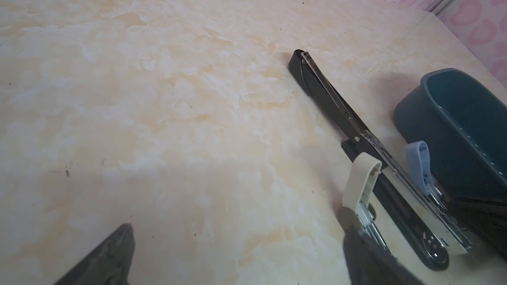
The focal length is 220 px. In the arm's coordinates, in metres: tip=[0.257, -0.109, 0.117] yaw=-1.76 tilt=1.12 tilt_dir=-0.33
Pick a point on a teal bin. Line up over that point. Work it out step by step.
Teal bin: at (436, 114)
Going straight down, the gripper lands at: (195, 261)
Gap right in the picture ≈ 0.292 m
Gap up in the picture ≈ 0.153 m
Picture right, in the arm's axes = (cos(yaw), sin(yaw)) = (cos(-1.76), sin(-1.76)) = (-0.188, -0.982)
Picture up, in the arm's axes = (-sin(yaw), cos(yaw)) = (0.982, -0.188)
Move = gap right · picture right + gap up · picture up = 0.292 · (-0.188, -0.982) + 0.153 · (0.982, -0.188) = (0.095, -0.316) m
Goal = tip + move = (0.257, -0.109) + (0.095, -0.316) = (0.352, -0.425) m
Distance to move = √(0.095² + (-0.316)²) = 0.330 m
Lined up to begin with (within 0.02 m)? 0.330 ≥ 0.02, so no
